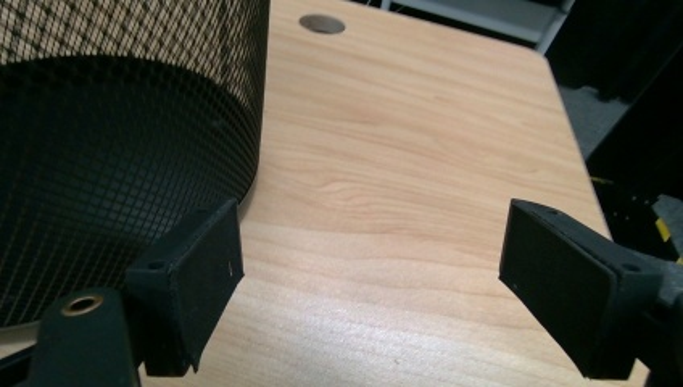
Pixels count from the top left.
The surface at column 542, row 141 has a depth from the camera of 279 mm.
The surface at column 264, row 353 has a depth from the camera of 141 mm.
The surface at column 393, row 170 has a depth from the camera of 228 mm.
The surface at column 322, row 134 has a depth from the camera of 242 mm.
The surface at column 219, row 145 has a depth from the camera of 144 mm.
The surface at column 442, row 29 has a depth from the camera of 407 mm.
